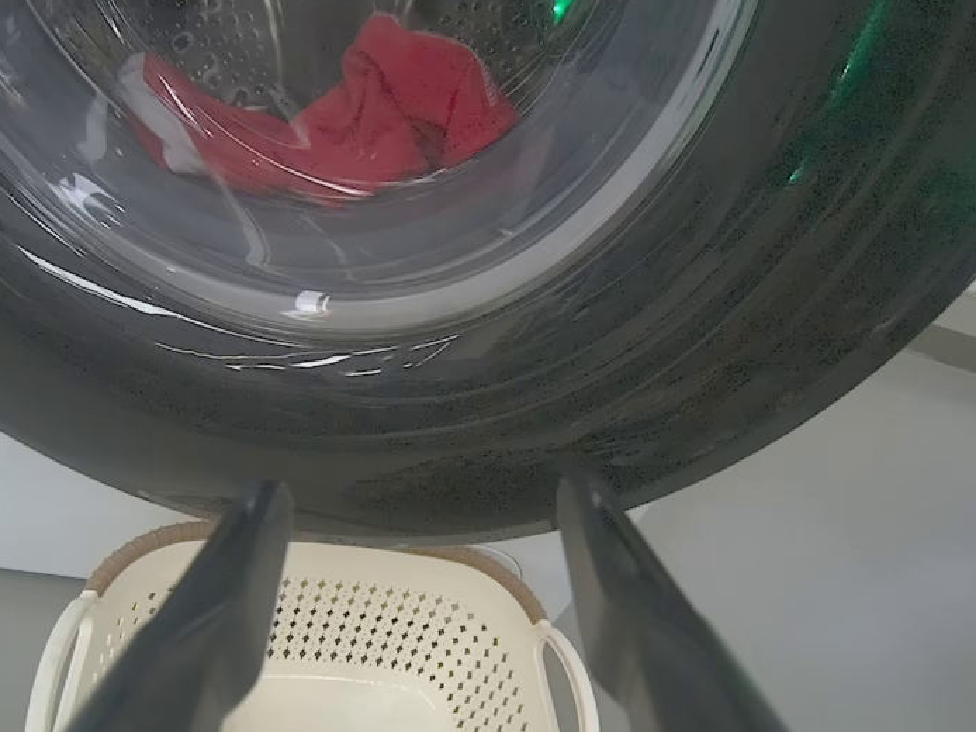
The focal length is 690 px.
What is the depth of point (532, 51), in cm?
32.7
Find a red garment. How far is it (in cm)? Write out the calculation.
Location: (414, 113)
Edge pixels: (146, 145), (492, 83)
Size in pixels = √((492 − 146)² + (145 − 83)²) = 352 px
Real size ≈ 17.9 cm
Depth = focal length × real size / size in pixels = 690 × 17.9 / 352 = 35.1 cm
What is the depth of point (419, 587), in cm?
47.8
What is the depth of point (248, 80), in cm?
35.5
